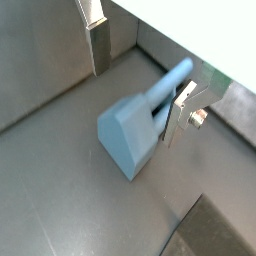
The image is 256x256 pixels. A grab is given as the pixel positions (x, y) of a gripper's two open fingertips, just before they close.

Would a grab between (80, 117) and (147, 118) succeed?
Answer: No

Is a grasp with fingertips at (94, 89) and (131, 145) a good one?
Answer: No

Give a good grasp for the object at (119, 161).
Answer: [[99, 155], [151, 107]]

